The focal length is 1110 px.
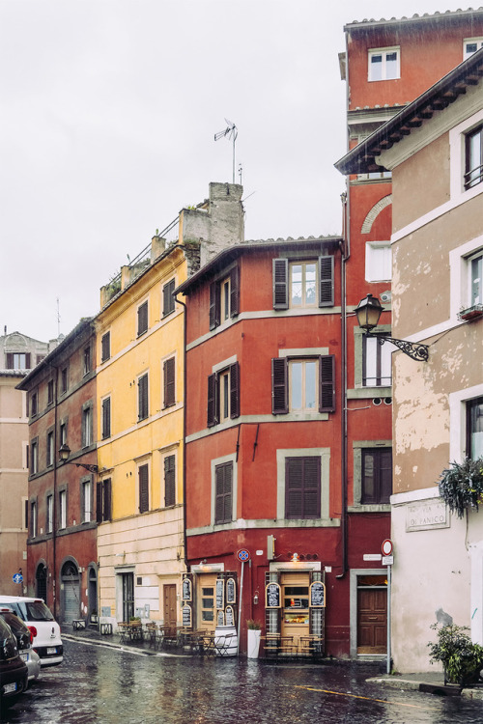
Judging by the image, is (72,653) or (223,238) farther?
(223,238)

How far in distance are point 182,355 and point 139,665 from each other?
39.8 feet

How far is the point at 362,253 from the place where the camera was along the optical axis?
3045cm

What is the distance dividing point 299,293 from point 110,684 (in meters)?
13.7

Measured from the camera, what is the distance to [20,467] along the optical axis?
209 feet

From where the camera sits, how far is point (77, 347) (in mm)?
48562

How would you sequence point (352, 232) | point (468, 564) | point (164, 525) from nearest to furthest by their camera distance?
point (468, 564), point (352, 232), point (164, 525)

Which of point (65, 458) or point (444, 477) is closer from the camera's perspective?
point (444, 477)

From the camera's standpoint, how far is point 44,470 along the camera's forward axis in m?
53.2

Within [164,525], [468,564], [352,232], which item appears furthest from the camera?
[164,525]

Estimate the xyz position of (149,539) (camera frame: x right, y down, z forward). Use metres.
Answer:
(-3.13, 6.01, 37.81)

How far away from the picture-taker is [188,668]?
25.2m

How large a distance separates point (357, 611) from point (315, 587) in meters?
1.28

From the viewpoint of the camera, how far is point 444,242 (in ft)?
71.1

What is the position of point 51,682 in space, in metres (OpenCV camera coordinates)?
(-3.62, 6.11, 21.28)

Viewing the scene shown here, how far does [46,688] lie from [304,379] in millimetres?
13157

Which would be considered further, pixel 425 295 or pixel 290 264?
pixel 290 264

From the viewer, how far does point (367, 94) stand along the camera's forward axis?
31672mm

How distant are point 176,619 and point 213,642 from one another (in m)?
4.67

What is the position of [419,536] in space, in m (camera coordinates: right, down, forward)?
(3.47, 3.39, 21.69)

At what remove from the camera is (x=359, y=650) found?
2891 cm

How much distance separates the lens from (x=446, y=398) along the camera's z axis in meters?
21.1

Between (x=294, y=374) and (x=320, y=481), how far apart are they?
3.08 meters
